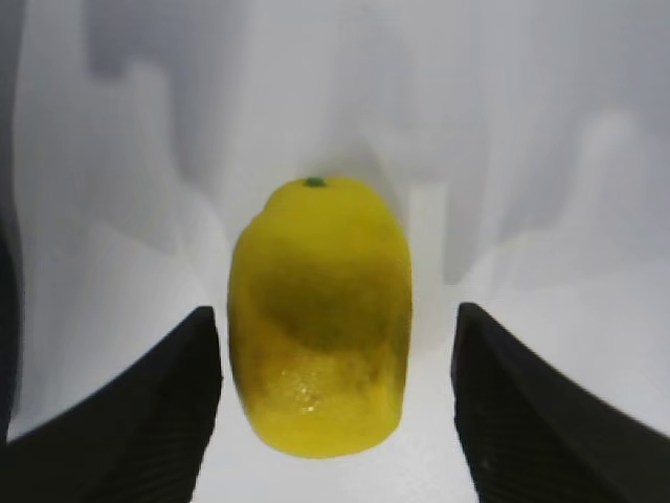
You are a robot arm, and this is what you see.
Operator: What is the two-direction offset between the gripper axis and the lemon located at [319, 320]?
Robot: left: 0 cm and up: 1 cm
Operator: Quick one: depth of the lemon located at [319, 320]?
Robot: roughly 11 cm
